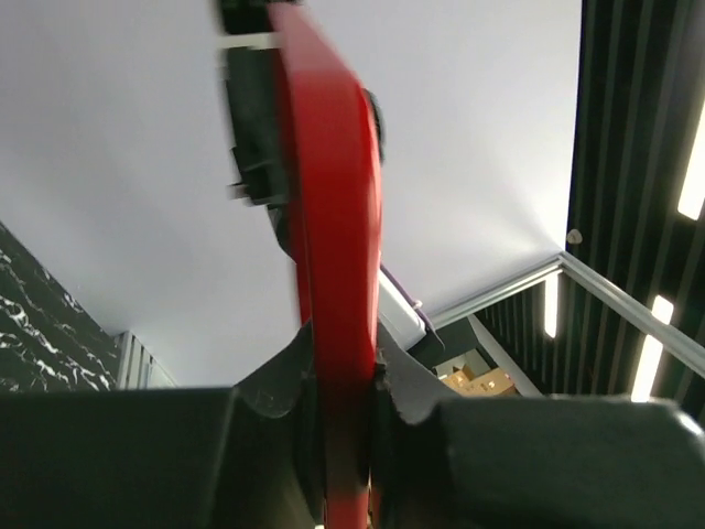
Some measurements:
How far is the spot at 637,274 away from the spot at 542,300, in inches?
33.0in

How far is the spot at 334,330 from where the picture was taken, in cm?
8.5cm

